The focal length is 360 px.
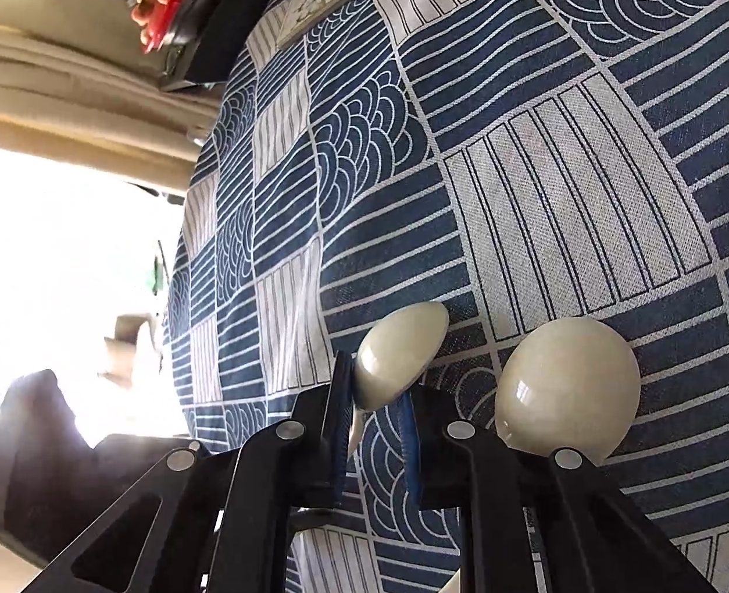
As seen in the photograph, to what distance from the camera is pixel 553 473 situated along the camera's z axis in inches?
2.51

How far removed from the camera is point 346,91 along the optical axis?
0.180 metres

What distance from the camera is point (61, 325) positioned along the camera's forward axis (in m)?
1.792

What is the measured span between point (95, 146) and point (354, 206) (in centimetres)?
95.1

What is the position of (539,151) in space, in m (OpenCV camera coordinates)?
(0.057, -0.047, 0.100)

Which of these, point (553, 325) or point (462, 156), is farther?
point (462, 156)

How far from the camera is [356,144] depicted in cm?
16.7

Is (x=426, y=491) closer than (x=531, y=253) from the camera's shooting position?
Yes

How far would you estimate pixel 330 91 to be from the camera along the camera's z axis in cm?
19.1

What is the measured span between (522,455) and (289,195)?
0.185 meters

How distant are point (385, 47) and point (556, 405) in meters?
0.185

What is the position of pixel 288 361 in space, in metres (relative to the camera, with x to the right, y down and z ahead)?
(-0.041, 0.036, 0.190)

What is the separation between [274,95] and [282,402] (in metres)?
0.233

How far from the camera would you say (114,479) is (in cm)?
14.8

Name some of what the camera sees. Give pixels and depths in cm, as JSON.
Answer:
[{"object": "smaller spoon", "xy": [397, 352], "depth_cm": 10.5}]

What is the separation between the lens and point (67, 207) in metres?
1.499

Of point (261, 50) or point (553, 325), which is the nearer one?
point (553, 325)

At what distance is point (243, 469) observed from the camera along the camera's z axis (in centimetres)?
6.7
